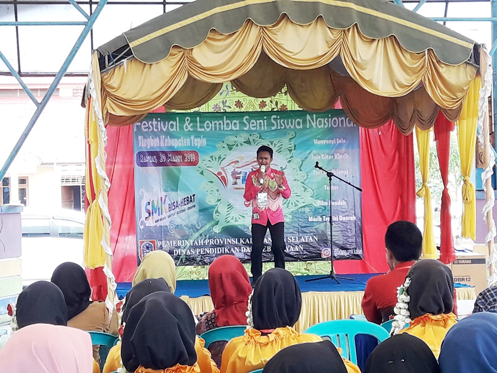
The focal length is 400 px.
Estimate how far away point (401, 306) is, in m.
1.742
